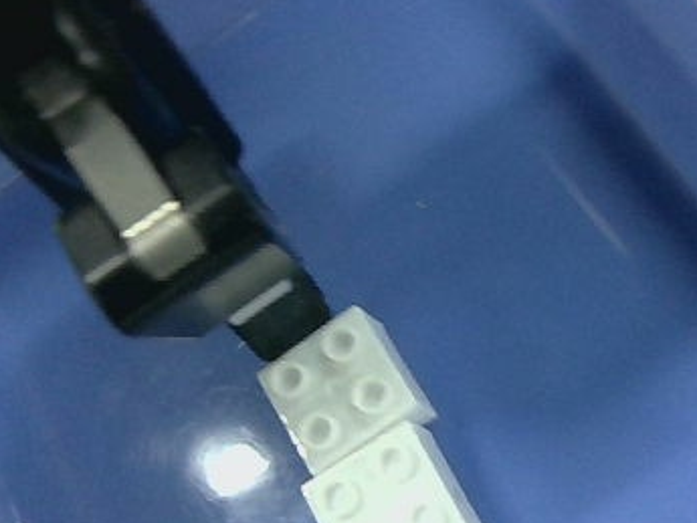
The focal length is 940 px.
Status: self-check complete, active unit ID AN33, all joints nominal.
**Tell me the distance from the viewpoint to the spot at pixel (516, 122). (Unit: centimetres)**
That's 26.2 centimetres.

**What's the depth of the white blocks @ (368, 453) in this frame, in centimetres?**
Around 22.6 centimetres.

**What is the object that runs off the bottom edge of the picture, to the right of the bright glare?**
It is a white toy building block with round studs.

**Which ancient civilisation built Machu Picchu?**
The Inca

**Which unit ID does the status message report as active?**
Unit AN33

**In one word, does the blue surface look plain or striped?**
Plain

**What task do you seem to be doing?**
I seem to be handling toy building blocks with my gripper.

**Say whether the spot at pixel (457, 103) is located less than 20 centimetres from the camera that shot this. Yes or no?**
no

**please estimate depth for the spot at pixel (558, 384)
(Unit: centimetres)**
Maybe 23.5 centimetres.

